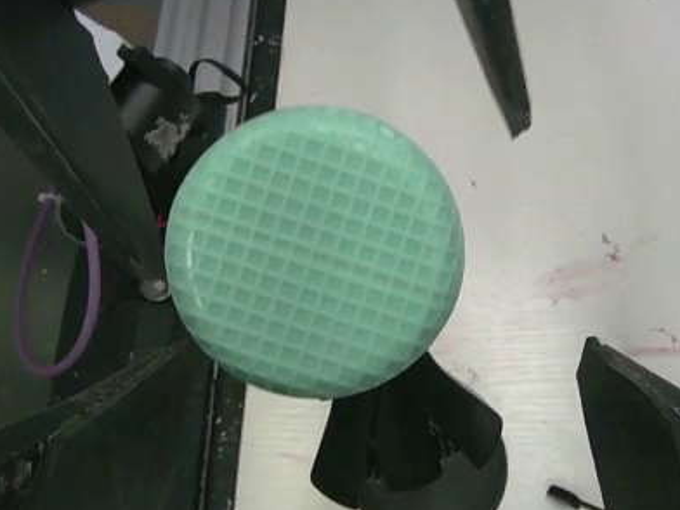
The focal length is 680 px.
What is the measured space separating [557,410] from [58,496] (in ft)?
1.412

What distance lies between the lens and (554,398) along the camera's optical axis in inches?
18.78

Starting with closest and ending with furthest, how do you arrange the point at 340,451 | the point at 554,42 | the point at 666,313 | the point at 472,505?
the point at 340,451 → the point at 472,505 → the point at 666,313 → the point at 554,42

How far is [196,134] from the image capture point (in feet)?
1.964

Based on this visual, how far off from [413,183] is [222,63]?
0.601 meters

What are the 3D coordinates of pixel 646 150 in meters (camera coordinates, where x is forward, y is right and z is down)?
(0.548, 0.256, -0.088)

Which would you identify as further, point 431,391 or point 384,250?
point 431,391

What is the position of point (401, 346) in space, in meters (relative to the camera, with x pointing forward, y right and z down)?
(0.081, 0.007, 0.011)

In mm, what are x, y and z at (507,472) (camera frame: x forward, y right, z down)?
(461, 117, 152)

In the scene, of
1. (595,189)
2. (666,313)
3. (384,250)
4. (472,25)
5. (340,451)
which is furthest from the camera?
(595,189)

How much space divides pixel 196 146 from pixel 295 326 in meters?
0.530

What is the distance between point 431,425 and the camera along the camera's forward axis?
180 millimetres

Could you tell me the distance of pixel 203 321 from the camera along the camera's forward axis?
0.083 m

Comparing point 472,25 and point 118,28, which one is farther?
point 118,28

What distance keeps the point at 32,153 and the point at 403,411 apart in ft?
0.345

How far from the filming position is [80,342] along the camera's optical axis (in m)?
0.477

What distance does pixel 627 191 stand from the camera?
0.535 meters

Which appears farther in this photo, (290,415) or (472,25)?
(290,415)

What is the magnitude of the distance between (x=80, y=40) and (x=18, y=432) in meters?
0.112

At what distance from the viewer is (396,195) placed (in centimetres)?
8.0

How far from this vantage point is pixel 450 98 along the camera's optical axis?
1.976 ft

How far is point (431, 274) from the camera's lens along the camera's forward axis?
0.081 metres

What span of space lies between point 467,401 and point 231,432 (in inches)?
14.36
